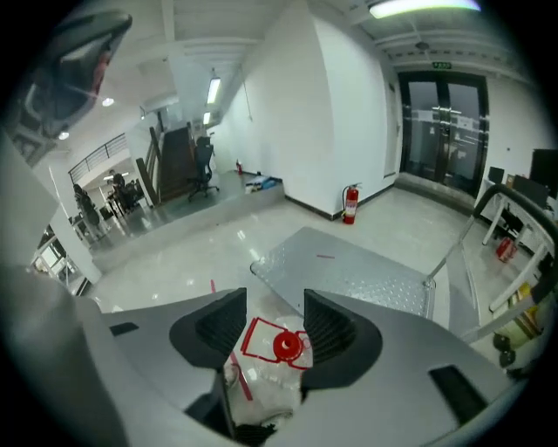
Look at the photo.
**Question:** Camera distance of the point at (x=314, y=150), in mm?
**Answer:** 1289 mm.

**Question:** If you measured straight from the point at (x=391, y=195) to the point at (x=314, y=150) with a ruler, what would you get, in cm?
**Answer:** 186.5 cm.

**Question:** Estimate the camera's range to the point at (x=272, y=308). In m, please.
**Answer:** 0.767 m.

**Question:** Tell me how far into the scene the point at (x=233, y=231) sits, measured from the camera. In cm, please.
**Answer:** 160.5 cm.

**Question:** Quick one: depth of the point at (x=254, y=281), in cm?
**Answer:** 96.3 cm.

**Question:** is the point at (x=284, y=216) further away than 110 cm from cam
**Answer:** Yes.

